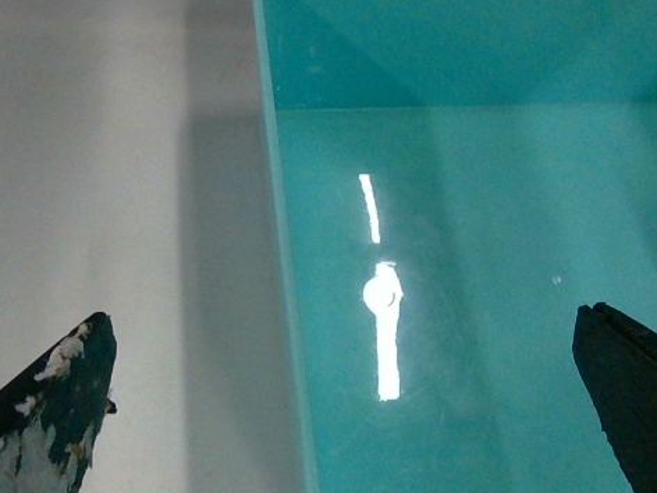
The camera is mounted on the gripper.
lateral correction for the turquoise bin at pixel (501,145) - right
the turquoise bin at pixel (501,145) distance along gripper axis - 22 cm
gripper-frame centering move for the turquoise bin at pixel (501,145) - 11 cm right, 7 cm down
